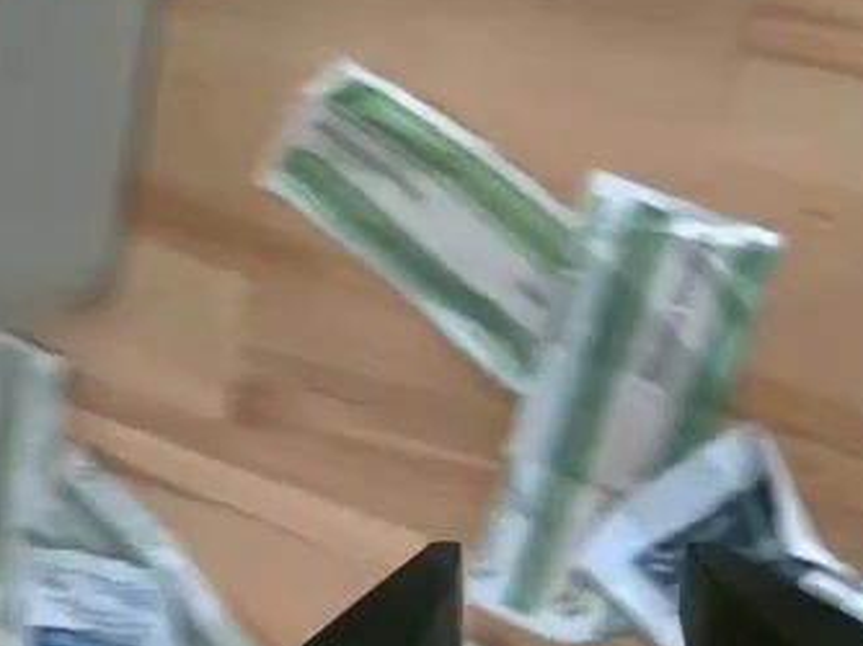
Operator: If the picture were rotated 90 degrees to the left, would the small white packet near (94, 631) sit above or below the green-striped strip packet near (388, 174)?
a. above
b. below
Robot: b
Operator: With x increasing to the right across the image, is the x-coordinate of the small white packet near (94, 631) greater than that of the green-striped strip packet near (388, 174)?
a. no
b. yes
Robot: a
